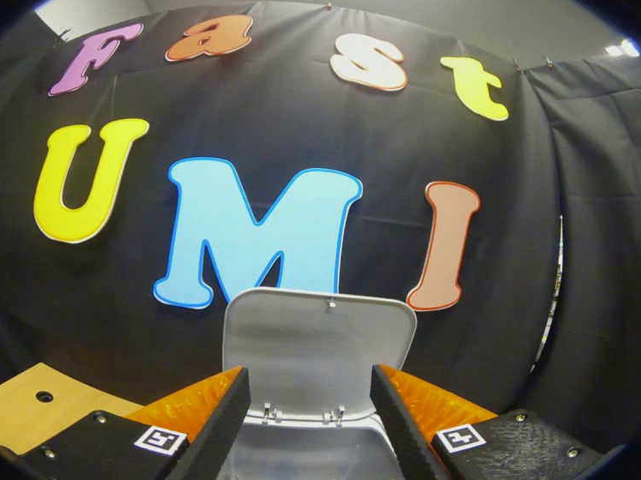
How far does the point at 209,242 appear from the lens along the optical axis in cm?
42.2

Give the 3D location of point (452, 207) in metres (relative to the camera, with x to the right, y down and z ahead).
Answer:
(0.268, -0.079, 0.502)

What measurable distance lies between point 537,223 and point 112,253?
0.946 metres

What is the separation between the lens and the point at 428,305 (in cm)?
51.5

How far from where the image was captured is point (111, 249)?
1.315 feet

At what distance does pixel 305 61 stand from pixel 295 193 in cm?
35.9

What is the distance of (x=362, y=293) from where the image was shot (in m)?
0.471

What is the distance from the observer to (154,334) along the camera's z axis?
1.368ft

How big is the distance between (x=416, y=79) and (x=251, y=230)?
54.4 cm

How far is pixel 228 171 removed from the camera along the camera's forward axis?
1.412ft

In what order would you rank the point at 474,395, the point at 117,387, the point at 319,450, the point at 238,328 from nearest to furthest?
the point at 238,328 < the point at 319,450 < the point at 117,387 < the point at 474,395

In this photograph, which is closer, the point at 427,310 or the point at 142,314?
the point at 142,314

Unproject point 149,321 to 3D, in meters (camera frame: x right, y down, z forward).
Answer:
(-0.321, 0.171, 0.415)

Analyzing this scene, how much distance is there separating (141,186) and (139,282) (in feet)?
0.659

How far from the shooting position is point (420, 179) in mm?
491

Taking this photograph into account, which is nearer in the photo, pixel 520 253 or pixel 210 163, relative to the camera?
pixel 210 163

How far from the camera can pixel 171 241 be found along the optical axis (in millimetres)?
417

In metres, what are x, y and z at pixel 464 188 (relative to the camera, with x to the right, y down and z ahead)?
(0.304, -0.128, 0.508)

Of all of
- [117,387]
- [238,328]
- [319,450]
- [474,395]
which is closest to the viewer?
[238,328]

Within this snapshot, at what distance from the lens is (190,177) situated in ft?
1.374

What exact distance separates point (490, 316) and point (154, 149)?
2.760ft

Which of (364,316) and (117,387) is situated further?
(117,387)

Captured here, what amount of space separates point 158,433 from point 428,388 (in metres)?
0.117
